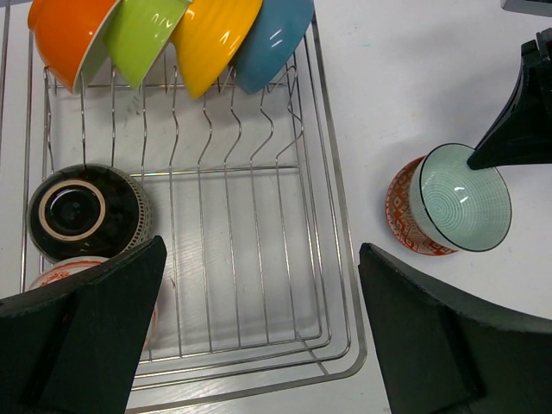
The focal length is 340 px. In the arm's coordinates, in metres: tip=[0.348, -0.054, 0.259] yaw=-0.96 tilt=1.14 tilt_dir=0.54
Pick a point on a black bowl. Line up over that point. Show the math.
Black bowl: pixel (82, 210)
Spot straight below the gripper: (238, 277)
Gap right in the picture ≈ -0.141 m
Gap up in the picture ≈ 0.049 m
Picture right, in the arm's axes = (cos(yaw), sin(yaw)) = (cos(-0.96), sin(-0.96)) = (0.574, -0.819)
Picture up, in the arm's axes = (-sin(yaw), cos(yaw)) = (0.819, 0.574)
Move = gap right × picture right + gap up × picture up = -0.141 × (0.574, -0.819) + 0.049 × (0.819, 0.574) = (-0.041, 0.144) m
New position = tip + move = (0.348, -0.054) + (-0.041, 0.144) = (0.307, 0.090) m
Distance to move = √((-0.041)² + 0.144²) = 0.150 m
Lined up before moving (within 0.02 m)? 0.150 ≥ 0.02, so no
